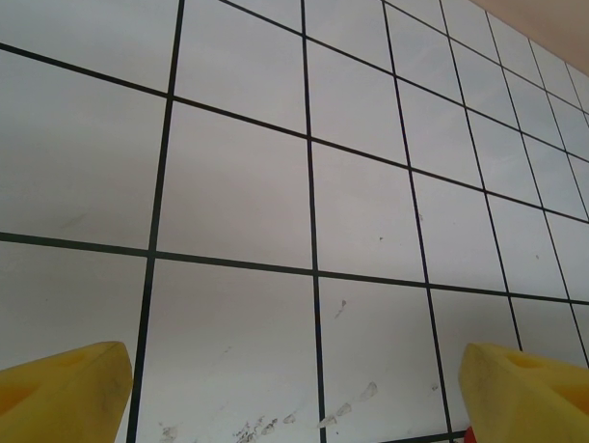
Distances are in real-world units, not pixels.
point x=471, y=220–point x=222, y=227 distance:
9.3 inches
point x=339, y=54–point x=230, y=226 distance:
7.8 inches
point x=535, y=51–point x=231, y=133 distance:
21.6 inches
